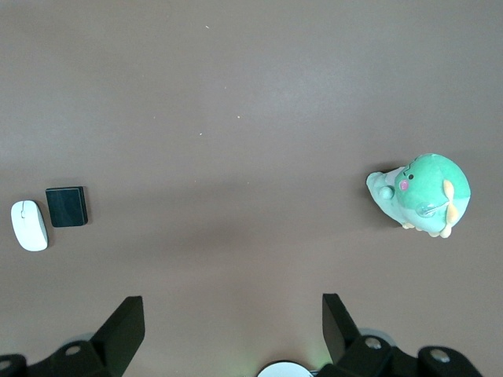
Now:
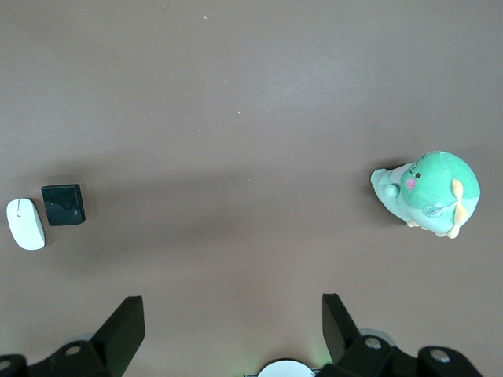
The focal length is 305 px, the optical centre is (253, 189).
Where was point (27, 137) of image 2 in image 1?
[33, 141]
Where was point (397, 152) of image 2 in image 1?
[392, 156]
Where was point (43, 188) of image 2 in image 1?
[47, 191]
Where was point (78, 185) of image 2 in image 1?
[81, 188]
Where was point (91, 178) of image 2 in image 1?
[94, 181]
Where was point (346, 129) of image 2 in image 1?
[343, 134]
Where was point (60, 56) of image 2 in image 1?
[66, 63]
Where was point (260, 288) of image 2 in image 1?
[259, 290]
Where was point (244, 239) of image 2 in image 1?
[243, 241]
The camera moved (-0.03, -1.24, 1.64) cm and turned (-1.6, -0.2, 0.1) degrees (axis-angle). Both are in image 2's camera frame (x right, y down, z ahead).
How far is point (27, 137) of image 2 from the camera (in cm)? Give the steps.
In image 1: (33, 141)
Lens distortion: small
Without the rotation = (33, 141) rotated by (1.6, 0.2, -0.1) degrees = (33, 133)
Shift in x = 33 − 27 = 6 px, too small to triangulate
Estimated depth ≈ 60.5 cm
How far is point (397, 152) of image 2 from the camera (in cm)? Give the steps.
In image 1: (392, 156)
Lens distortion: small
Without the rotation = (392, 156) rotated by (1.6, 0.2, -0.1) degrees = (394, 147)
Shift in y = 147 − 152 = -5 px, too small to triangulate
Estimated depth ≈ 59.2 cm
